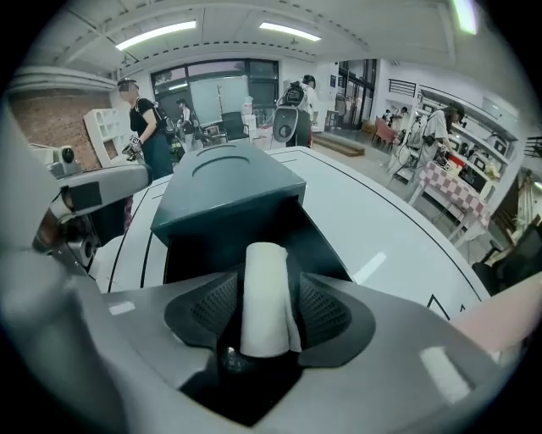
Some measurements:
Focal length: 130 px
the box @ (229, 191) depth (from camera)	116 mm.
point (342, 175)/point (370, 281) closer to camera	Point (370, 281).
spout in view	No.
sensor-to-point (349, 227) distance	166 mm.
